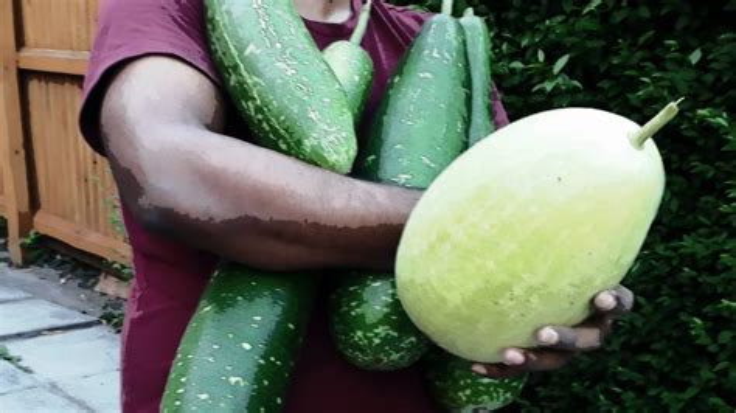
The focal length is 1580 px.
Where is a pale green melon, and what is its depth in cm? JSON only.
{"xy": [530, 229], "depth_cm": 143.6}
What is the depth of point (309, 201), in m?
1.539
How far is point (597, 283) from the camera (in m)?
1.443
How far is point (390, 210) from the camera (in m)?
1.561
